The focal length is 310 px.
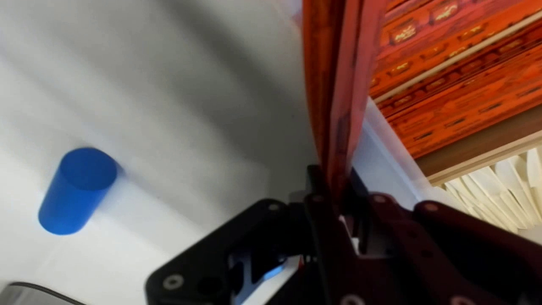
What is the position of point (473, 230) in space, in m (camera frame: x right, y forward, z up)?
(0.068, 0.106, -0.026)

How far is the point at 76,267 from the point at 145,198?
149 millimetres

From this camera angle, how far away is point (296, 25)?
12.7 centimetres

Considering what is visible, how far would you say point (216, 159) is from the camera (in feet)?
0.590

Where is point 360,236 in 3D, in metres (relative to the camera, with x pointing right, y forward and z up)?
(0.037, 0.133, -0.035)

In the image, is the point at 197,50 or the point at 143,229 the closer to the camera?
the point at 197,50

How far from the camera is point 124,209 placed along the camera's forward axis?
0.734 feet

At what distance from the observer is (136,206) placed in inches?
8.65

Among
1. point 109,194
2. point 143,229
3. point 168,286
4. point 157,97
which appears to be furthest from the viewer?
point 143,229

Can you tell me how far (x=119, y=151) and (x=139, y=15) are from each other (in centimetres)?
8.6

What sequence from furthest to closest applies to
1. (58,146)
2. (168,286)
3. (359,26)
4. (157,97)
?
1. (58,146)
2. (157,97)
3. (359,26)
4. (168,286)

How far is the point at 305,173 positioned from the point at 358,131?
45 mm

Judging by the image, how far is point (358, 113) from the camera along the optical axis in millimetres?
130

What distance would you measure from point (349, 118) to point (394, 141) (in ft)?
0.206

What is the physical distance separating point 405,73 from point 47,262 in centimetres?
36.7

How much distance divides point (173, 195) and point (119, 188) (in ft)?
0.122

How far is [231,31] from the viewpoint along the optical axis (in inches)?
5.16

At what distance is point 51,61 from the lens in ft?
0.495

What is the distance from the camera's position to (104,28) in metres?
0.137

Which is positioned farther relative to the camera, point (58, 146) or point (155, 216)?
point (155, 216)

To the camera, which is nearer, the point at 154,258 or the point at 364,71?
the point at 364,71

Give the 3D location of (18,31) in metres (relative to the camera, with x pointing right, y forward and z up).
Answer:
(-0.117, 0.143, 0.056)

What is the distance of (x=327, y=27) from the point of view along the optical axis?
0.115 m
